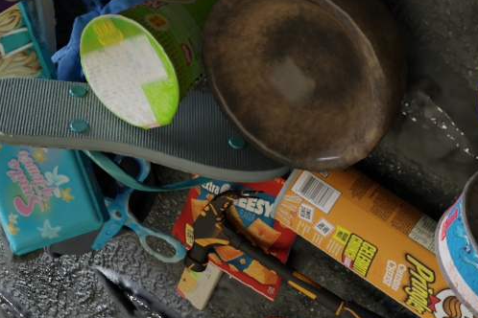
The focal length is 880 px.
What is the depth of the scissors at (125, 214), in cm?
83.3
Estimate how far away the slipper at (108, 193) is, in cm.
88.9
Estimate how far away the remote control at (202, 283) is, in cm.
95.5
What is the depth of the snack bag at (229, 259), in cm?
85.2
